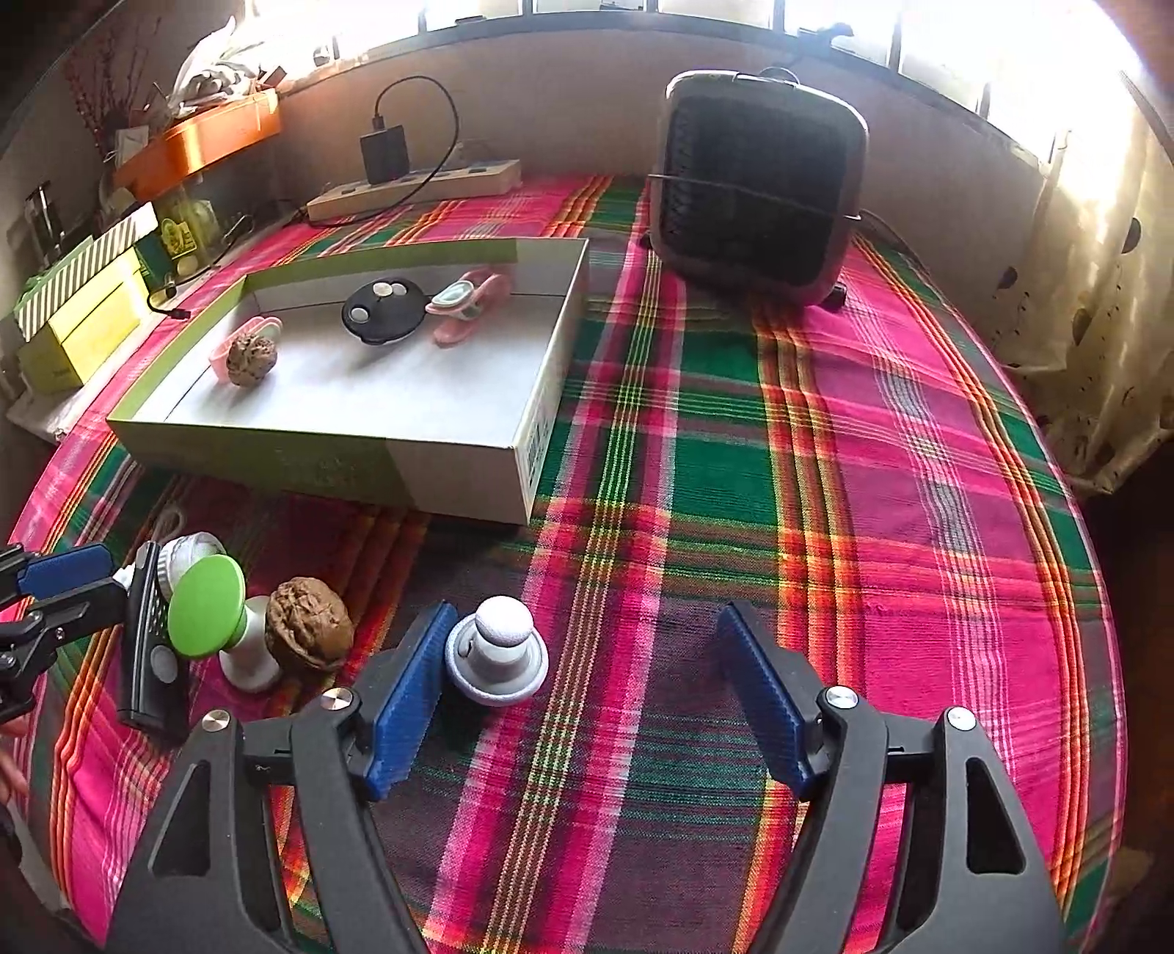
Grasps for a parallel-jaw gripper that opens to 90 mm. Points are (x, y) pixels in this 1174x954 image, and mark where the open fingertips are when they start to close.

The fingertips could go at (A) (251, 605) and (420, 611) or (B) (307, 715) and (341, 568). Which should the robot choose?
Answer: B

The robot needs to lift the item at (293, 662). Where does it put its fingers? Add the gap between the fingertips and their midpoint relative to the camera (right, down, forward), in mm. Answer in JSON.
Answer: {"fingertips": [[307, 704], [330, 576]], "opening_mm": 42, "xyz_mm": [-79, 43, 112]}

